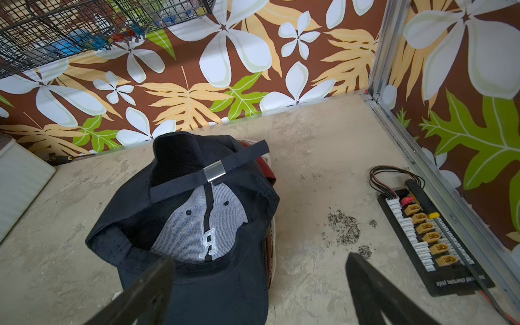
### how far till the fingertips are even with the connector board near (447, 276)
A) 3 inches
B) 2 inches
A

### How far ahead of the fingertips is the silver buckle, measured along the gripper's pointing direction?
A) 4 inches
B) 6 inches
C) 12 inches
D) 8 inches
A

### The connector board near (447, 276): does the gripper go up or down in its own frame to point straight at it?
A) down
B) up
A

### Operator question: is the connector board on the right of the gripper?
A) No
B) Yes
B

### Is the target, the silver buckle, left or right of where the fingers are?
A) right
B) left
B

